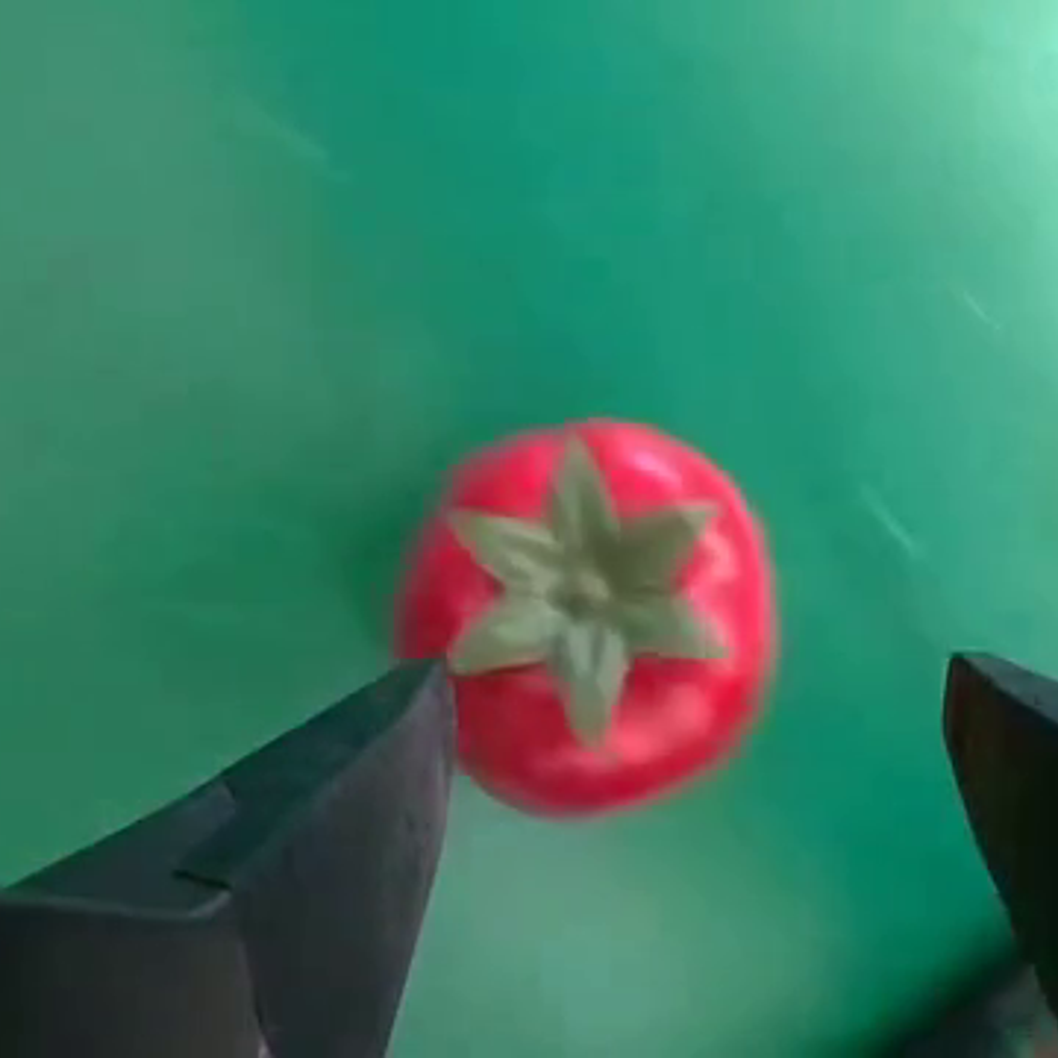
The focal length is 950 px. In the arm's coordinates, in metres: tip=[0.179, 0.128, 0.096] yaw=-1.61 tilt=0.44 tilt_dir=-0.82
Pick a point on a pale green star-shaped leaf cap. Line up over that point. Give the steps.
Pale green star-shaped leaf cap: pixel (589, 612)
Spot straight below the gripper: (643, 644)
Error right in the picture ≈ -0.007 m
Error up in the picture ≈ 0.005 m
Picture right, in the arm's axes = (cos(yaw), sin(yaw)) = (cos(-1.61), sin(-1.61)) = (-0.039, -0.999)
Picture up, in the arm's axes = (-sin(yaw), cos(yaw)) = (0.999, -0.039)
Move = error right × picture right + error up × picture up = -0.007 × (-0.039, -0.999) + 0.005 × (0.999, -0.039) = (0.005, 0.007) m
New position = tip + move = (0.179, 0.128) + (0.005, 0.007) = (0.184, 0.135) m
Distance to move = √(0.005² + 0.007²) = 0.009 m
Lined up before the move (within 0.02 m)? 0.009 < 0.02, so yes
